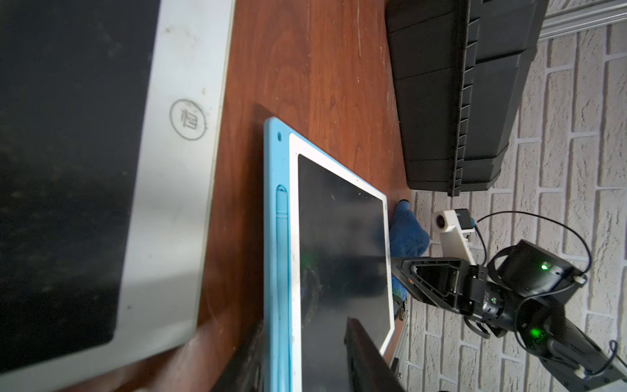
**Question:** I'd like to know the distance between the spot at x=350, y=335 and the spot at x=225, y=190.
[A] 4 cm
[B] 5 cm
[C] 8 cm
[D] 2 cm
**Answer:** C

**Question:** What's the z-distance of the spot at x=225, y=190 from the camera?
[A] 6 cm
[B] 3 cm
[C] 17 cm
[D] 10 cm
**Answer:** D

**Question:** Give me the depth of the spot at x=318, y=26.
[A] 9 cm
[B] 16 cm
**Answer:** B

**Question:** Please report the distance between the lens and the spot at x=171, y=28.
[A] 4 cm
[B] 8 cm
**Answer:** B

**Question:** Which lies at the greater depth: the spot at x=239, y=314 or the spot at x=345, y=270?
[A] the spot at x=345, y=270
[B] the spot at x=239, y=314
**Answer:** A

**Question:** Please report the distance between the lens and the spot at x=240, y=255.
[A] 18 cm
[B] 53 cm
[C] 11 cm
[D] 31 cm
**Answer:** C

